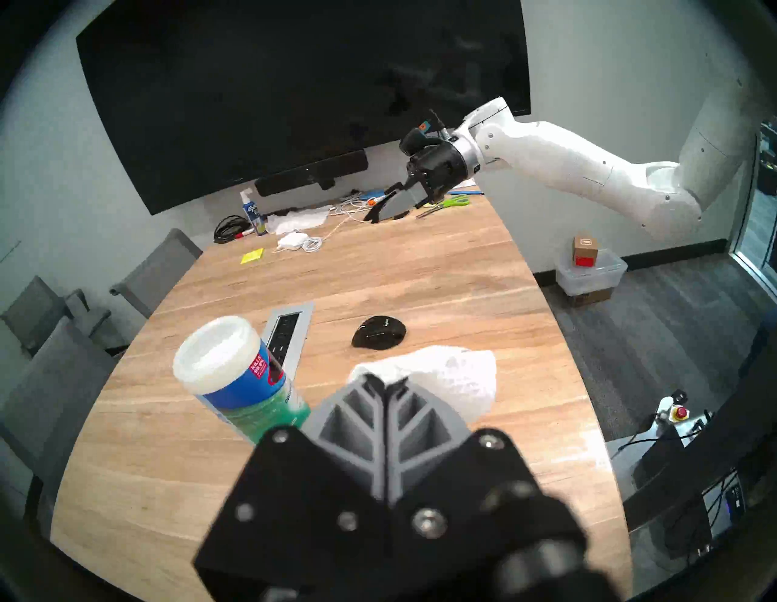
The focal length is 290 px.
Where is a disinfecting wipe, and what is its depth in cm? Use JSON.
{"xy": [222, 364], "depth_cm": 31.2}
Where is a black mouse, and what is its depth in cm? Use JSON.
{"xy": [378, 331], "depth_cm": 54.8}
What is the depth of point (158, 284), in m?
1.006
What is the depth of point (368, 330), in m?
0.560
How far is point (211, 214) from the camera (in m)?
1.379
